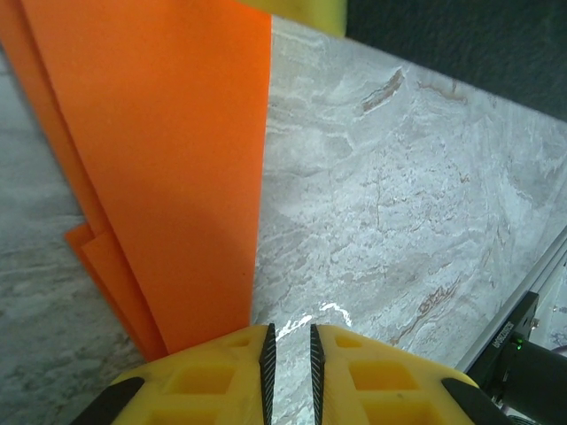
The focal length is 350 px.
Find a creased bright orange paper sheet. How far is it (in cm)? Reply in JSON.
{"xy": [160, 80], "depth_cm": 6.3}
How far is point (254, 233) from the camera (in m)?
0.086
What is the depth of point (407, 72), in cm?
12.1
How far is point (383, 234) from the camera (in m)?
0.135
